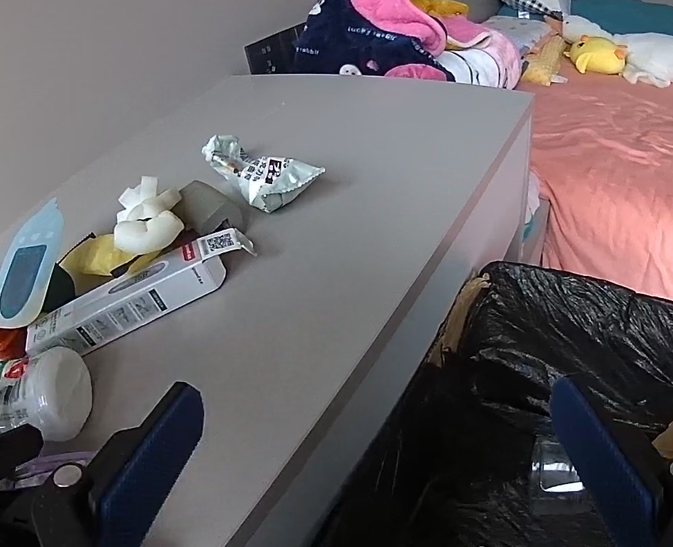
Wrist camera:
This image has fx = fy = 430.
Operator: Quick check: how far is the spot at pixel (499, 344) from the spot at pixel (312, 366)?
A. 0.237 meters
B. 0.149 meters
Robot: A.
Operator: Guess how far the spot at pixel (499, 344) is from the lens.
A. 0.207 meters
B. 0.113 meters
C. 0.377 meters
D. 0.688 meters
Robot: C.
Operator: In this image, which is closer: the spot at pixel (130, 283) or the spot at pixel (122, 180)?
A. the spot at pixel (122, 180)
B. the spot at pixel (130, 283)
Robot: B.
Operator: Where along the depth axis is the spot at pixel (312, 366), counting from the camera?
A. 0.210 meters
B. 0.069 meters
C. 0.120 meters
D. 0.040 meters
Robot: A.
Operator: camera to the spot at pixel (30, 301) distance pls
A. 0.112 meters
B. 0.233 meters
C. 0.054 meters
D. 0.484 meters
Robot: B.
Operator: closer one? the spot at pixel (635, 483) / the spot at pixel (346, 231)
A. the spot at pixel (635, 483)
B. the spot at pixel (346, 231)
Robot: A.
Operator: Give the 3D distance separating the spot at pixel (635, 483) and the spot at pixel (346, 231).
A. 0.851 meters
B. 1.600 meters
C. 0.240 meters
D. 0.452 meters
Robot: C.
